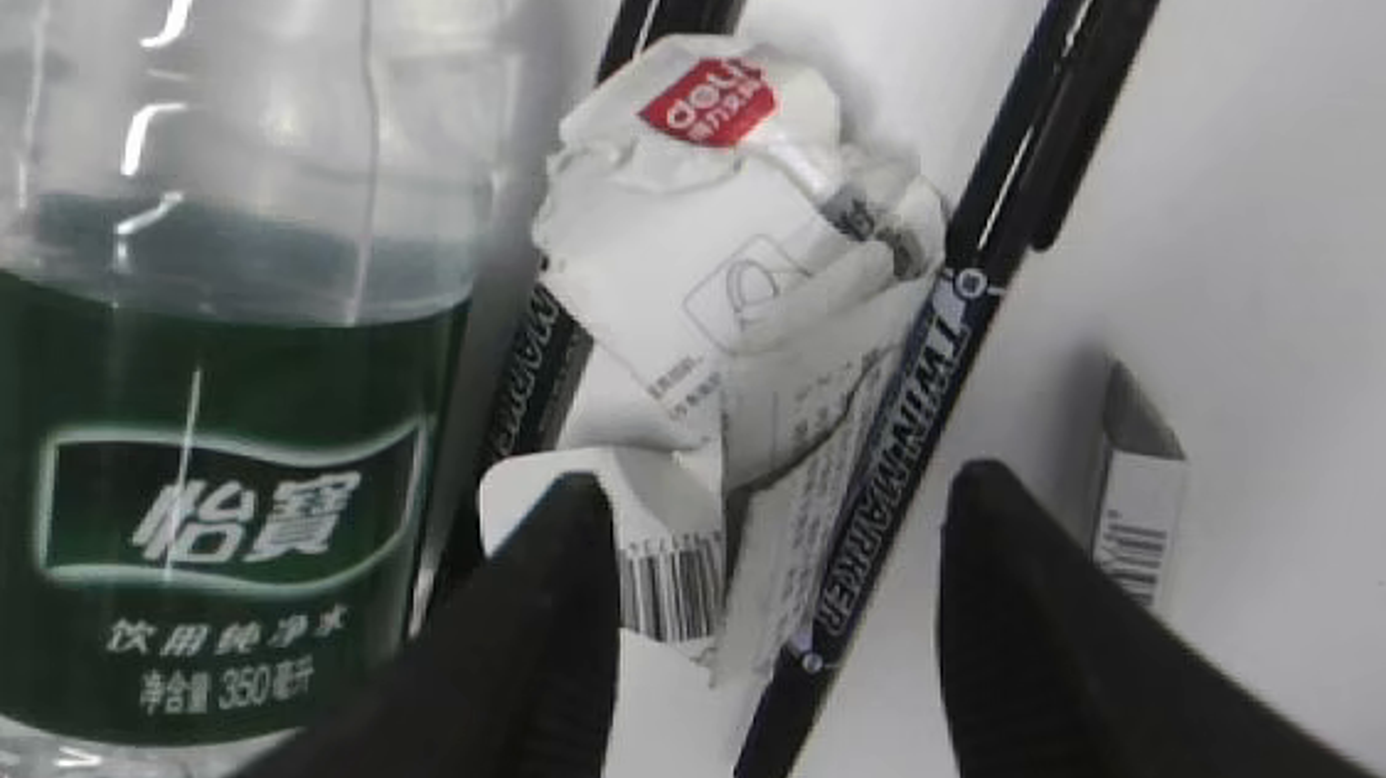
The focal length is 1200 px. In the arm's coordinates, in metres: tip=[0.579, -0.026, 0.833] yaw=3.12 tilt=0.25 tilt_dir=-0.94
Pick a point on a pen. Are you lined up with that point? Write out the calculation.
Pen: pixel (976, 301)
Spot straight below the gripper: (805, 473)
Error right in the picture ≈ 0.020 m
Error up in the picture ≈ 0.015 m
Picture right, in the arm's axes = (cos(yaw), sin(yaw)) = (cos(3.12), sin(3.12)) = (-1.000, 0.022)
Picture up, in the arm's axes = (-sin(yaw), cos(yaw)) = (-0.022, -1.000)
Move = error right × picture right + error up × picture up = 0.020 × (-1.000, 0.022) + 0.015 × (-0.022, -1.000) = (-0.020, -0.015) m
Target = tip + move = (0.579, -0.026) + (-0.020, -0.015) = (0.559, -0.041) m
Length of the move = √((-0.020)² + (-0.015)²) = 0.025 m
Lined up (within 0.02 m)? 0.025 ≥ 0.02, so no
